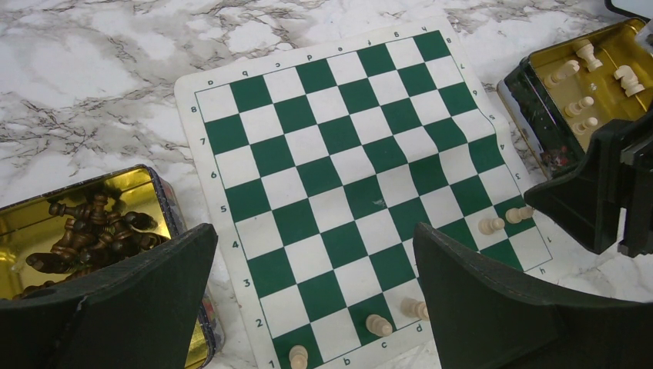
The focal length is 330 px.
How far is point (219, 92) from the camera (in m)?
0.352
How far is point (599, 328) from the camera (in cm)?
4.9
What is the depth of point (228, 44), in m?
0.368
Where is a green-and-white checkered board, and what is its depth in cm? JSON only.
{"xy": [349, 147], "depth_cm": 35.2}
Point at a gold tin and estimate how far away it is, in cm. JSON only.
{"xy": [30, 228], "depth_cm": 29.2}
